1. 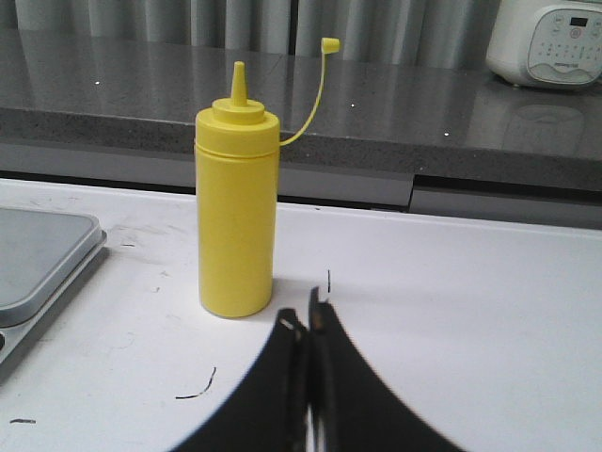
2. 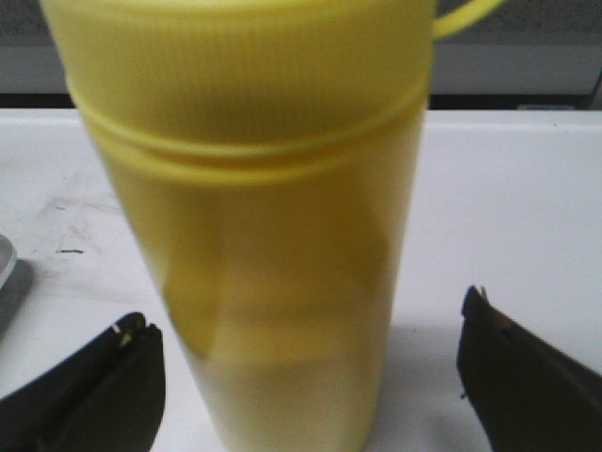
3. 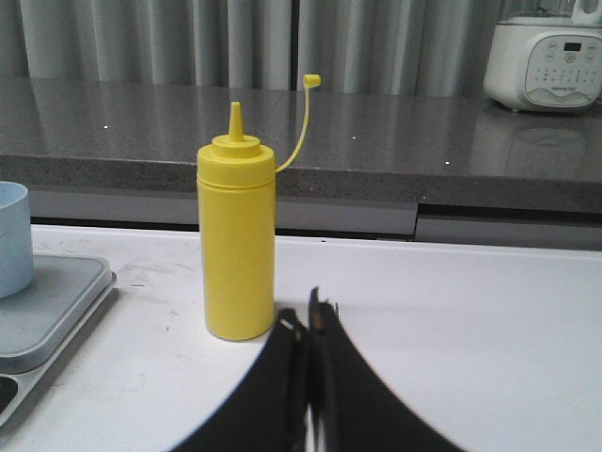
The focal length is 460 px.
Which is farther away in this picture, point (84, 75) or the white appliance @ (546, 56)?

point (84, 75)

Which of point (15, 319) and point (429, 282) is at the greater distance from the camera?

point (429, 282)

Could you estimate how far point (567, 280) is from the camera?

53 cm

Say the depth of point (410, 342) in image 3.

42 cm

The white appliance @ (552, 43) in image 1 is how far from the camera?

87 cm

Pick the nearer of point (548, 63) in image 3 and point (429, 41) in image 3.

point (548, 63) in image 3

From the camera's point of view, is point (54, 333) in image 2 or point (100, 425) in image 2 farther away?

point (54, 333) in image 2

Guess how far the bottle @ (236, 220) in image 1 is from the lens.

34 cm

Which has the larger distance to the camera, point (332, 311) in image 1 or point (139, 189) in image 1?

point (139, 189) in image 1

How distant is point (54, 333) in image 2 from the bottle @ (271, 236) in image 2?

18 cm

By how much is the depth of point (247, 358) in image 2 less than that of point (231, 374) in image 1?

23 cm

